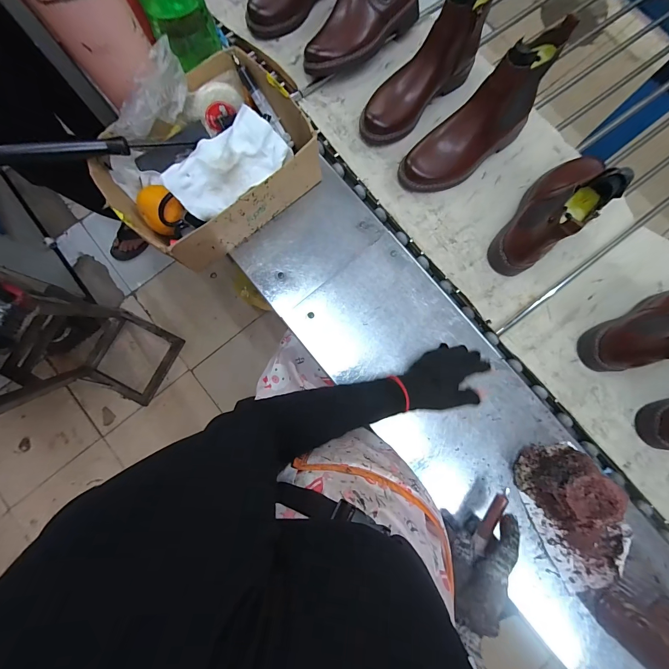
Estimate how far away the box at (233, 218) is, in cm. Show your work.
Edge pixels: (137, 233), (289, 97)
Actual size across the view ≈ 31.4 cm
Size in pixels = √((289 - 137)² + (233 - 97)²) = 204 px
Focal length ≈ 320 px
Depth = focal length · actual size / size in pixels = 320 · 31.4 / 204 = 49.3 cm
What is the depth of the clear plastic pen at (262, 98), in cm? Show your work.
Edge pixels: (233, 55), (293, 150)
Actual size across the view ≈ 17.5 cm
Size in pixels = √((293 - 233)² + (150 - 55)²) = 112 px
Depth = focal length · actual size / size in pixels = 320 · 17.5 / 112 = 50.0 cm
